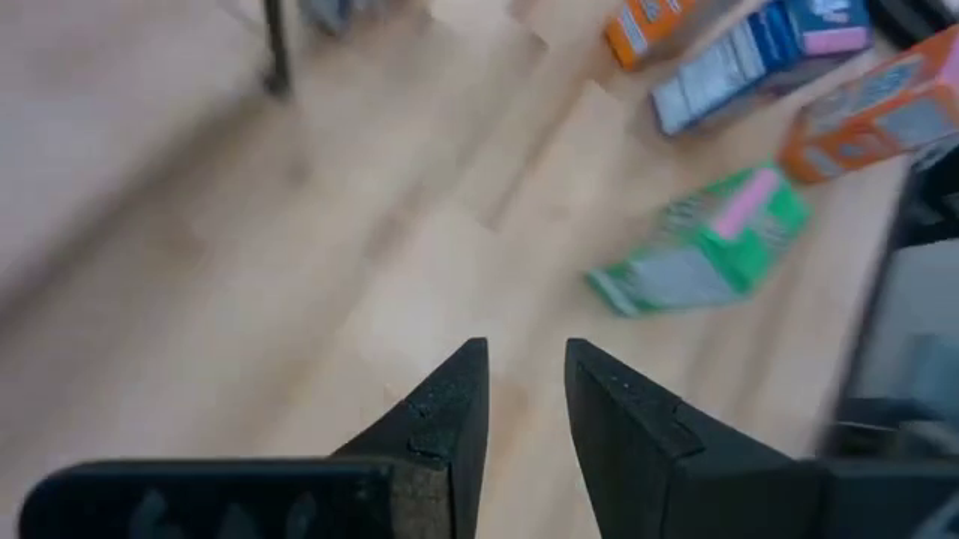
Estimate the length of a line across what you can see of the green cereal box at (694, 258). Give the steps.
Actual span ≈ 12.8 cm
Opposite edges: (622, 313), (792, 186)
Span in the image = √((792 − 622)² + (313 − 186)²) = 212 px
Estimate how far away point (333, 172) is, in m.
0.31
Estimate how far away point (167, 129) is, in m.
0.24
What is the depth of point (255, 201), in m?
0.29
